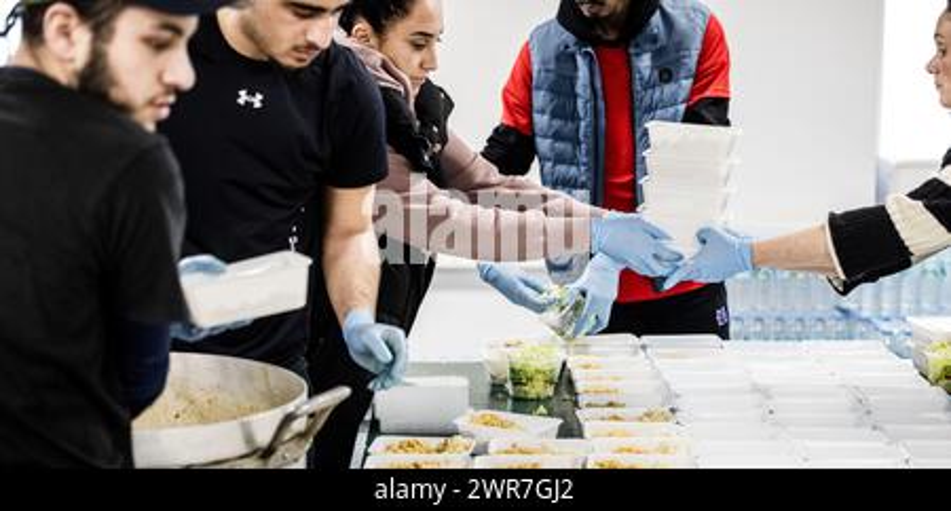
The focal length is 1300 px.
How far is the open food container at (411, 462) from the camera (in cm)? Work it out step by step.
Edge pixels: (365, 462), (471, 461)
Real size ≈ 19.5 cm
Size in pixels = sqrt((471 - 365)^2 + (462 - 461)^2) = 106 px
Depth = focal length * real size / size in pixels = 1300 * 19.5 / 106 = 239.2 cm
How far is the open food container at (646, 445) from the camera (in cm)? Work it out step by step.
Edge pixels: (592, 446), (689, 446)
Real size ≈ 18.6 cm
Size in pixels = 689 - 592 = 97 px
Depth = focal length * real size / size in pixels = 1300 * 18.6 / 97 = 249.3 cm
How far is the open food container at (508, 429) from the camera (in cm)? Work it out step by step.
Edge pixels: (455, 423), (561, 423)
Real size ≈ 21.3 cm
Size in pixels = 561 - 455 = 106 px
Depth = focal length * real size / size in pixels = 1300 * 21.3 / 106 = 261.2 cm
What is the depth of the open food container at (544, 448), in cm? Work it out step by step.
Edge pixels: (487, 446), (589, 447)
Real size ≈ 19.2 cm
Size in pixels = sqrt((589 - 487)^2 + (447 - 446)^2) = 102 px
Depth = focal length * real size / size in pixels = 1300 * 19.2 / 102 = 244.7 cm
